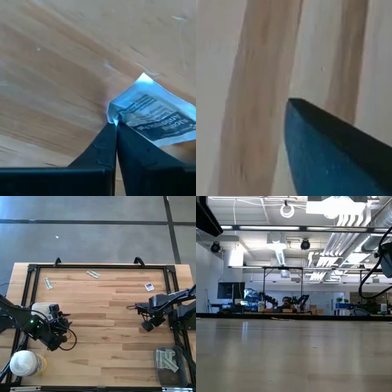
Need depth of the spot at (280, 121) from the camera. Use cm. No need to be exact. Spell it out. Twenty-nine centimetres.
Could you work out the distance between the spot at (322, 83) and the spot at (207, 112), in cm? No need to be exact. Spell it out. Eight centimetres.
Taking 10 centimetres as the threshold, is the spot at (355, 123) beyond it from the camera? Yep.
At what distance from the camera does the spot at (371, 115) appear, in cm? No need to be exact. Spell it out. Twenty-eight centimetres.
What's the range from the camera to the spot at (207, 112), in cm? No need to be exact. Spell it out. Thirty-one centimetres.
